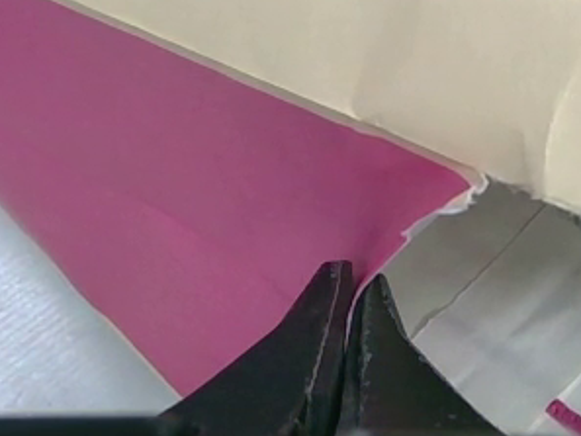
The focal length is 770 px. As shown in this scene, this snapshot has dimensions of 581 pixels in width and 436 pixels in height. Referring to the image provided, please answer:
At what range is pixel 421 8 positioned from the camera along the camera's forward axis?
111 mm

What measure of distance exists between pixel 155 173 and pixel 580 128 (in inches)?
3.95

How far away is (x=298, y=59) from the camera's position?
0.405ft

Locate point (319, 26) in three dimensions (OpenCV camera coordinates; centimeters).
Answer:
(0.5, -3.0, 12.2)

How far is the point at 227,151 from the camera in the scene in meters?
0.148

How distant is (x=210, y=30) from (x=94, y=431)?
10.8 cm

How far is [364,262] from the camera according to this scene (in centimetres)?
13.5

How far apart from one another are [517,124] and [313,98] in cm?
3.4

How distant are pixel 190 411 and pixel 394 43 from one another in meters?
0.061

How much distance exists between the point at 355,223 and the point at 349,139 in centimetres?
1.7

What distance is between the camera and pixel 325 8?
121 millimetres

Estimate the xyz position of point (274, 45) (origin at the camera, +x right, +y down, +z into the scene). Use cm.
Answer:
(-0.2, -2.8, 12.6)

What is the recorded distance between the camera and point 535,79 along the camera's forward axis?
0.101m

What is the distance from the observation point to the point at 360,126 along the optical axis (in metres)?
0.117

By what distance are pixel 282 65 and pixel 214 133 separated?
0.089ft

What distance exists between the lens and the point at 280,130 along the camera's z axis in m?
0.133

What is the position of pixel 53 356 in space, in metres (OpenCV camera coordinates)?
(-0.094, 0.056, 0.323)

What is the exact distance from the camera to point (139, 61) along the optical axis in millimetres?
152
